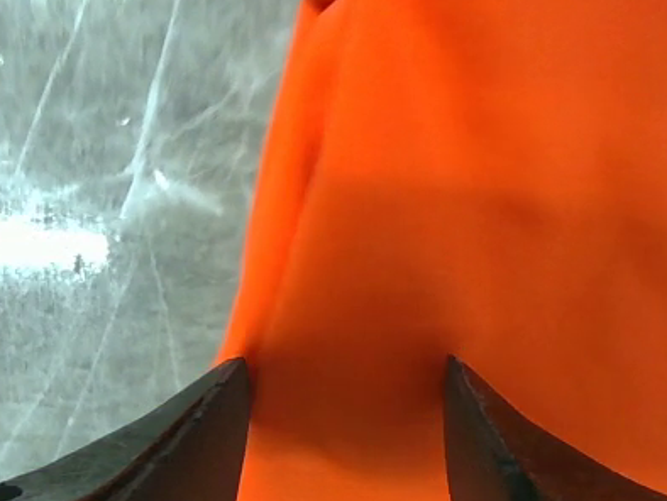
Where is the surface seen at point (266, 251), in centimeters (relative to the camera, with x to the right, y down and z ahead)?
(-1.5, 0.0, 15.4)

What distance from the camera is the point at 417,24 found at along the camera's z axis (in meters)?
0.137

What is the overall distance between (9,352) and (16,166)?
0.165 feet

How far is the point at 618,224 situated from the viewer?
148 millimetres

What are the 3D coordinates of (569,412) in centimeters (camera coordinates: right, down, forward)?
(5.8, 4.0, 15.8)

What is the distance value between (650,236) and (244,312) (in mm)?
96

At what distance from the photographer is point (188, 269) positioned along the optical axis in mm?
167

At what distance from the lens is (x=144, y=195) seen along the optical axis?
0.160 m

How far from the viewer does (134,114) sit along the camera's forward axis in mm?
153

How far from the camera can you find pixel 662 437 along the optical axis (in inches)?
6.29

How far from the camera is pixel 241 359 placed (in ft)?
0.480

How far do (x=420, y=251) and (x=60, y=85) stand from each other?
8.7 cm

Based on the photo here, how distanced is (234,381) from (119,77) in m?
0.072

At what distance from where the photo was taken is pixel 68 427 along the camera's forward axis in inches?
7.20

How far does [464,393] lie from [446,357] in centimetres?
3.5

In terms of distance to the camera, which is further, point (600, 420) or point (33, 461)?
point (33, 461)

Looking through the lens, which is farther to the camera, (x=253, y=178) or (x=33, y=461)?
(x=33, y=461)

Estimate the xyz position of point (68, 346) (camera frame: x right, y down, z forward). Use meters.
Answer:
(-0.068, 0.025, 0.174)

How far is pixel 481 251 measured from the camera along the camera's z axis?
0.148 meters

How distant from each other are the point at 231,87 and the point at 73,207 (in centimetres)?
4.8

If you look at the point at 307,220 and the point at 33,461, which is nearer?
the point at 307,220
